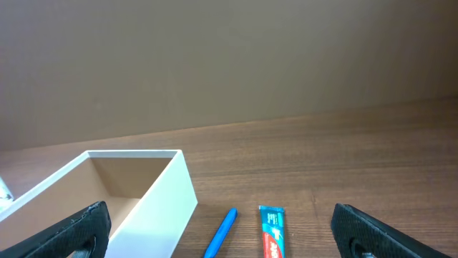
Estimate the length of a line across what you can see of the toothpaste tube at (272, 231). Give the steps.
Real size ≈ 2.6 cm
Edge pixels: (262, 232), (283, 231)
Size in the image = √((283 - 262)² + (232 - 231)²) = 21 px
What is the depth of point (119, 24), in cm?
53.9
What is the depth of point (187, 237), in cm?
31.8
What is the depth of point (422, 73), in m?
0.530
